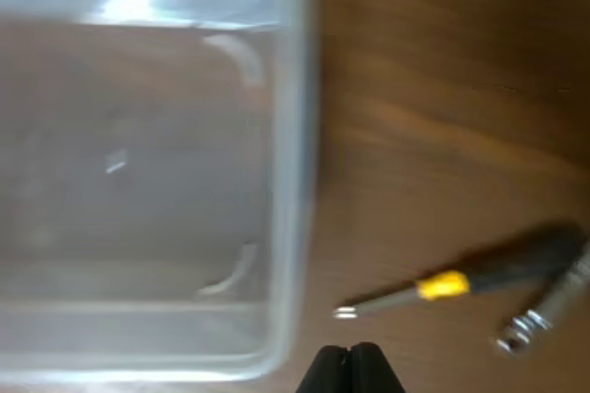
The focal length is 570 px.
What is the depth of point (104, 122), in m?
0.320
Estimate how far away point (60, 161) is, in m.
0.316
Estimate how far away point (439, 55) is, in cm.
34.2
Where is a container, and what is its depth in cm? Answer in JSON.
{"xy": [50, 85], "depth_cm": 31.8}
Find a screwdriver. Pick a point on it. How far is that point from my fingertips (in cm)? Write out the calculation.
Where the fingertips would meet: pixel (338, 390), depth ≈ 9.5 cm
Screwdriver: pixel (539, 254), depth ≈ 33.0 cm
Ahead = object depth - fingertip depth = 33.0 - 9.5 = 23.5 cm
Right of the fingertips ≈ 11.6 cm
Down from the fingertips ≈ 0.8 cm
Distance = sqrt(ahead^2 + right^2 + down^2) = sqrt(23.5^2 + 11.6^2 + 0.8^2) = 26.2 cm
